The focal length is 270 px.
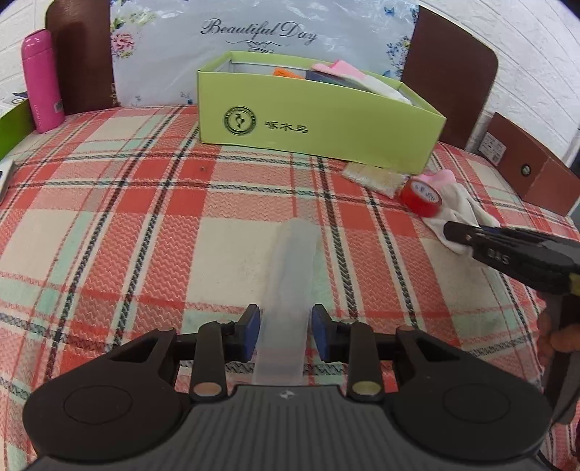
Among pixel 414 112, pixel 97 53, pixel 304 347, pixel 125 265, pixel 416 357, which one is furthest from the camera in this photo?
pixel 97 53

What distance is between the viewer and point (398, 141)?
274 millimetres

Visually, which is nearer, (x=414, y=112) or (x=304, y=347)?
(x=304, y=347)

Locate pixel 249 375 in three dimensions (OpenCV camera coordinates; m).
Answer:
(-0.020, 0.070, 0.132)

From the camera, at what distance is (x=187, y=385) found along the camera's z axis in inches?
4.89

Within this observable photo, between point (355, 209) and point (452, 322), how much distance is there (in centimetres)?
13.8

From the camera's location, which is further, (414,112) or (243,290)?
(414,112)

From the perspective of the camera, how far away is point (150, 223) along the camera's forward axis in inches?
7.97

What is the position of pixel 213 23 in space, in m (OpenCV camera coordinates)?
(-0.107, -0.326, 0.284)

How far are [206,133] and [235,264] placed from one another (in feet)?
0.56

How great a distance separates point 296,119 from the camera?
0.26 metres

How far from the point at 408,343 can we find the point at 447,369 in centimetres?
2.0

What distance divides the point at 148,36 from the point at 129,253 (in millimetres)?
354

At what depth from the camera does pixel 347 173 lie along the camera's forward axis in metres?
0.28

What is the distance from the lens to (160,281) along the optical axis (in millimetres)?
171

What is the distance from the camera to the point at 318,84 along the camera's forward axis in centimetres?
23.1

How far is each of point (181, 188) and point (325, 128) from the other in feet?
0.53

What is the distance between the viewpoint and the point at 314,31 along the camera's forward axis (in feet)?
1.00

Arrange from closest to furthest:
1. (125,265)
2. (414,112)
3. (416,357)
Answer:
(416,357) → (125,265) → (414,112)

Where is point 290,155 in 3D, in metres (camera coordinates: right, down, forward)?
(0.005, -0.101, 0.292)

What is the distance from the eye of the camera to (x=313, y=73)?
1.034 ft

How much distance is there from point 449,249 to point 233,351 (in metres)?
0.24
